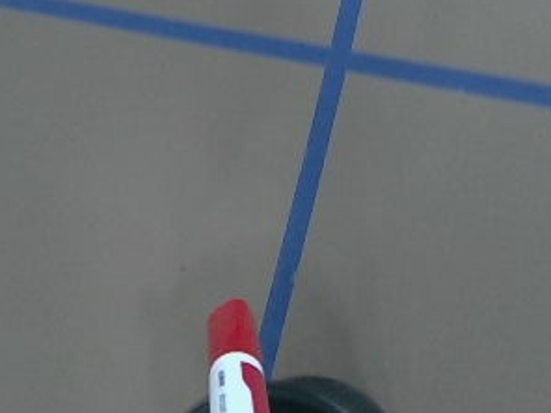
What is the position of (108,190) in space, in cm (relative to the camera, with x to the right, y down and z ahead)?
(-8.2, -0.8, 42.3)

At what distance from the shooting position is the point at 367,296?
15.52 inches

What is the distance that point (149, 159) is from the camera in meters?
0.421

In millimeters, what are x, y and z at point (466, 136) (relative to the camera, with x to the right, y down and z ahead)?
(85, -32, 394)

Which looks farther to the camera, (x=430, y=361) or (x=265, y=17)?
(x=265, y=17)

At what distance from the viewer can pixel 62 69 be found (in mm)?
436

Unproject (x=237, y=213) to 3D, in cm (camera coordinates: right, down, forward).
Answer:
(-1.8, 0.3, 41.0)

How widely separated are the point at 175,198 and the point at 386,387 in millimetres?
129

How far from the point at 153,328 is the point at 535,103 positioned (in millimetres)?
202

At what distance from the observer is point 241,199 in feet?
1.346

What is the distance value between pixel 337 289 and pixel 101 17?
183mm

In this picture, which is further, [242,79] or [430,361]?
[242,79]

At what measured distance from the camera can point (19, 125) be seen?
437 mm

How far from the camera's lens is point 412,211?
395 millimetres

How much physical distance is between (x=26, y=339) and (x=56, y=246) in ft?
0.155

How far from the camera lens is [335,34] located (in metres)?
0.411

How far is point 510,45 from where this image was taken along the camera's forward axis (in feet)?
1.295

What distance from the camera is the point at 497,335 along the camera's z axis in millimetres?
382

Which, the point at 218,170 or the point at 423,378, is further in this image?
the point at 218,170

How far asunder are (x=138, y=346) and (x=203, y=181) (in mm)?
84

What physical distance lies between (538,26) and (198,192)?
0.568 feet
